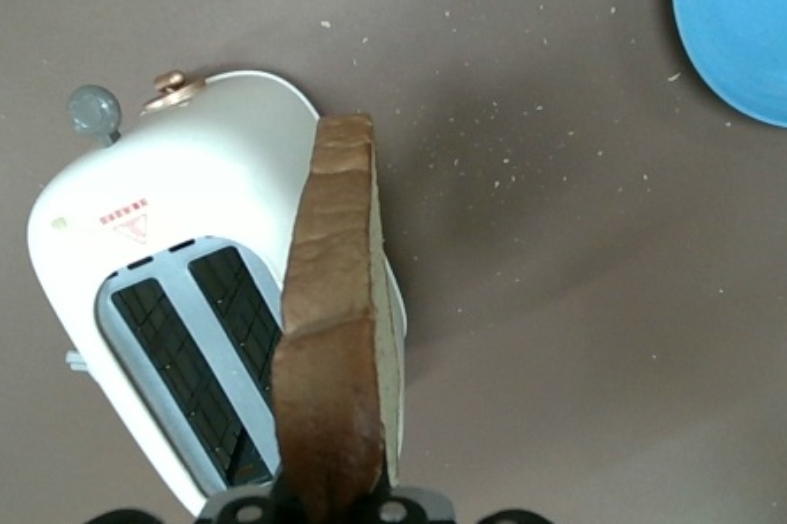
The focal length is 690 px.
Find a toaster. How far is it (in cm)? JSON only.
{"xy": [160, 234], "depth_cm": 30.6}
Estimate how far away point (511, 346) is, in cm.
50.9
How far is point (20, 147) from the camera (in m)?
0.463
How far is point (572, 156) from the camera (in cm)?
46.2
